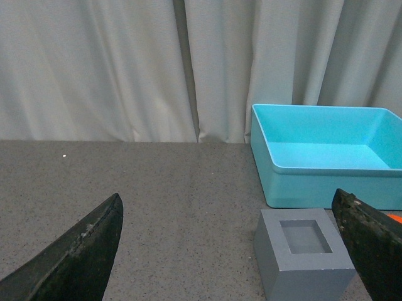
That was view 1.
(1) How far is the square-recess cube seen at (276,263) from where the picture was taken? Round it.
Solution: Around 28 centimeters
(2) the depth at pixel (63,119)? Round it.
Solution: Around 61 centimeters
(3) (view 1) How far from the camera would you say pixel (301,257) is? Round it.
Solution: Around 28 centimeters
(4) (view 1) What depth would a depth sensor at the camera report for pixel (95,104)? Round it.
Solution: Around 58 centimeters
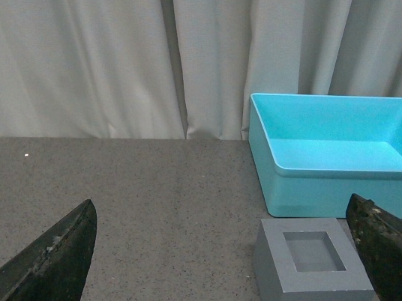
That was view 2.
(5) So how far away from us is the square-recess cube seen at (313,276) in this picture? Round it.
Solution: Around 29 centimeters
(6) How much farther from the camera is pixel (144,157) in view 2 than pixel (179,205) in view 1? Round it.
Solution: 12 centimeters
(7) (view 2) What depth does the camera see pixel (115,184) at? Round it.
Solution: Around 51 centimeters
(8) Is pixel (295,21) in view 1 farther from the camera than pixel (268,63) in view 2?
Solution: No
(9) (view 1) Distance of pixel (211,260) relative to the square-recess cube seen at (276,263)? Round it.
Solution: Around 12 centimeters
